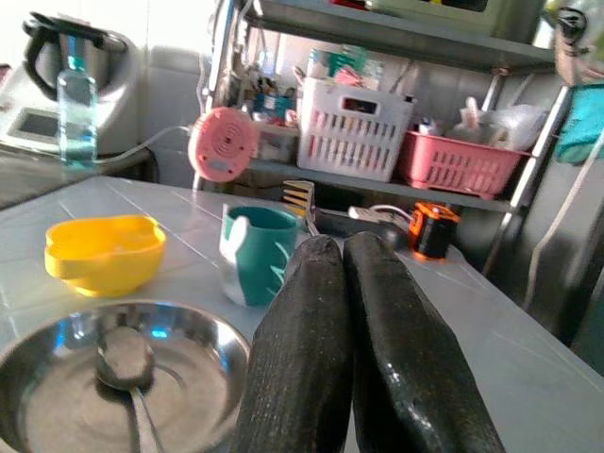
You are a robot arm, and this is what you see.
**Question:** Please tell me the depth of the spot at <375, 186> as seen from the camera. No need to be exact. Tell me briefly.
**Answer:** The camera sees the spot at <375, 186> at a depth of 85 cm.

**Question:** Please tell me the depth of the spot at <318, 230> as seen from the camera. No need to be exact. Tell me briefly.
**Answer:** The camera sees the spot at <318, 230> at a depth of 68 cm.

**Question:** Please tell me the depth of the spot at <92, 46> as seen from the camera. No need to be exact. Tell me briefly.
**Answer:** The camera sees the spot at <92, 46> at a depth of 90 cm.

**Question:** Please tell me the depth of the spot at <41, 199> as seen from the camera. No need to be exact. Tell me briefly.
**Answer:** The camera sees the spot at <41, 199> at a depth of 62 cm.

